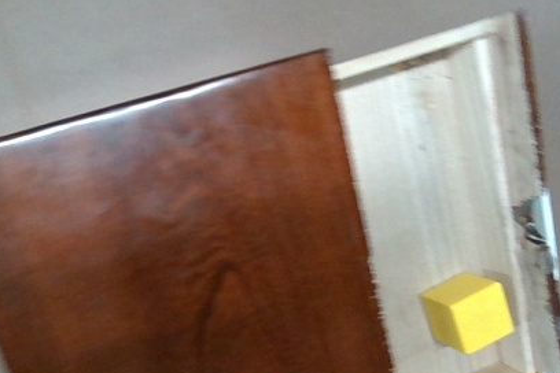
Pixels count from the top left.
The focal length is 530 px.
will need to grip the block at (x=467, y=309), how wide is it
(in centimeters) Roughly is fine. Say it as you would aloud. seven centimetres
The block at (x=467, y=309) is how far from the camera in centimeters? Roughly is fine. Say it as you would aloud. forty-five centimetres
